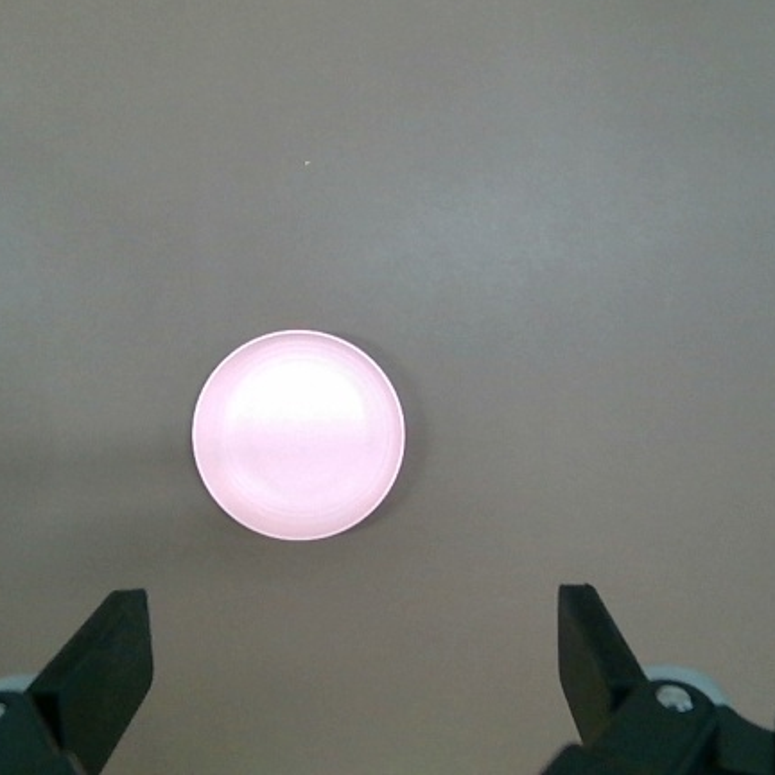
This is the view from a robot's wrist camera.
(1) Would you mind estimating how wide the pink plate is?
Solution: 0.198 m
(2) How far is the pink plate from where the picture was taken?
Solution: 0.661 m
